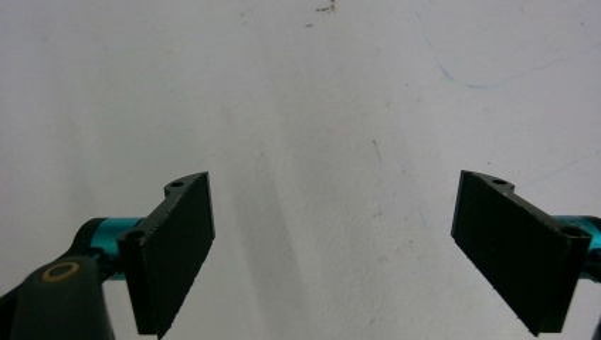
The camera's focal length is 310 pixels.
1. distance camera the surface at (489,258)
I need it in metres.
It's 0.086 meters away.
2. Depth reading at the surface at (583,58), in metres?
0.231 meters.
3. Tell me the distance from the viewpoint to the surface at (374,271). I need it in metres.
Around 0.192 meters.
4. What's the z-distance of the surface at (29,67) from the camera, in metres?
0.170 meters from the camera.
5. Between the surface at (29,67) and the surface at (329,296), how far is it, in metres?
approx 0.216 meters
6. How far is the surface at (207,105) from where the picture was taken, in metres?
Its depth is about 0.184 meters.
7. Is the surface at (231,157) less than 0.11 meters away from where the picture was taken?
No.
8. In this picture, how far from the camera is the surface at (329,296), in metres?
0.186 meters.
